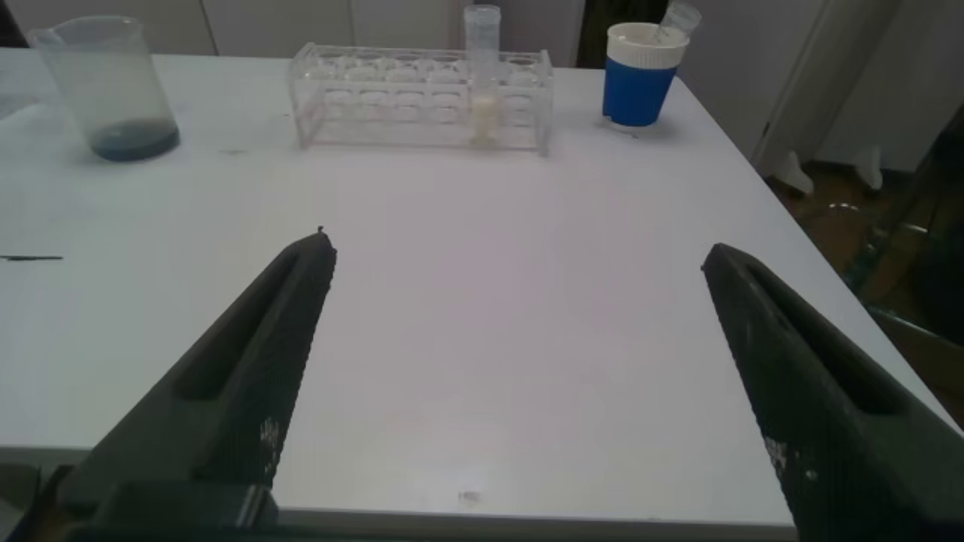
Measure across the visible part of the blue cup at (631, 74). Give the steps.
True size ≈ 6.3 cm
Opposite edges: (606, 72), (672, 78)
Apparent size = √((672 − 606)² + (78 − 72)²) = 66 px
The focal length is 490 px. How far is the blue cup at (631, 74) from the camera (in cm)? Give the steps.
Distance from the camera = focal length × true size ÷ apparent size = 490 × 6.3 ÷ 66 = 46.8 cm
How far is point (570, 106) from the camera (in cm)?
55.6
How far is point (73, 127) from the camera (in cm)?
48.9
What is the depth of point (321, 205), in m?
0.396
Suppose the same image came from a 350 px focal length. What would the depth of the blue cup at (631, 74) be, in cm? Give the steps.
Distance from the camera = focal length × true size ÷ apparent size = 350 × 6.3 ÷ 66 = 33.4 cm
